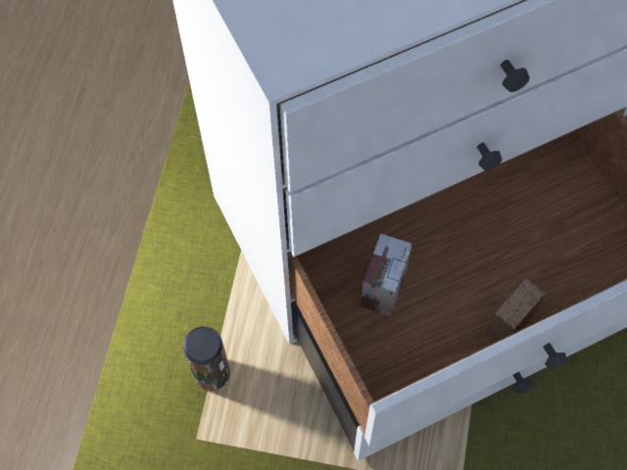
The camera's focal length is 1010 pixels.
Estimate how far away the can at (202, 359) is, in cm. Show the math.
True size ≈ 4.9 cm
Edge pixels: (189, 364), (224, 352)
Apparent size = √((224 − 189)² + (364 − 352)²) = 37 px
Distance = focal length × true size ÷ apparent size = 1010 × 4.9 ÷ 37 = 133.8 cm
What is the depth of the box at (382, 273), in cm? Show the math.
True size ≈ 4.6 cm
Edge pixels: (367, 268), (402, 280)
Apparent size = √((402 − 367)² + (280 − 268)²) = 37 px
Distance = focal length × true size ÷ apparent size = 1010 × 4.6 ÷ 37 = 125.6 cm
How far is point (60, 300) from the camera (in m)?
2.393
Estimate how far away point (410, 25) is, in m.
0.917
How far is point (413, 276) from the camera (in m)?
1.340
